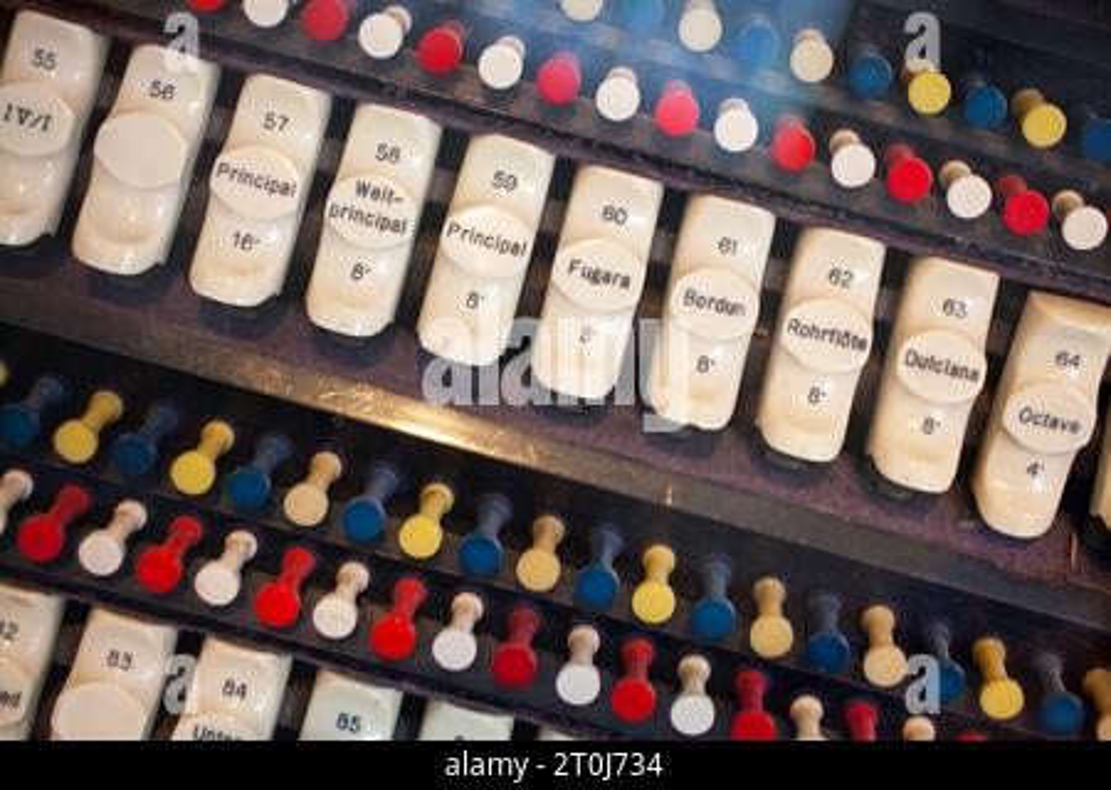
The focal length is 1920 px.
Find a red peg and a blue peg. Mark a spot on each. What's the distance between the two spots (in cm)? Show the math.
Red peg: at (398, 620), depth ~ 32.4 cm
Blue peg: at (601, 571), depth ~ 32.1 cm
Difference across the image ~ 3.5 cm
Depth difference = 32.4 - 32.1 = 0.3 cm
Distance = sqrt(difference across the image**2 + depth difference**2) = sqrt(3.5**2 + 0.3**2) = 3.5 cm
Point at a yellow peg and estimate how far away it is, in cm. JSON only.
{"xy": [996, 680], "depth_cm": 32.5}
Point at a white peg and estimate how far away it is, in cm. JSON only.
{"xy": [692, 697], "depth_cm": 32.3}
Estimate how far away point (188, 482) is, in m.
0.324
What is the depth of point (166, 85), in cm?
31.6
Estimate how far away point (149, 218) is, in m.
0.317
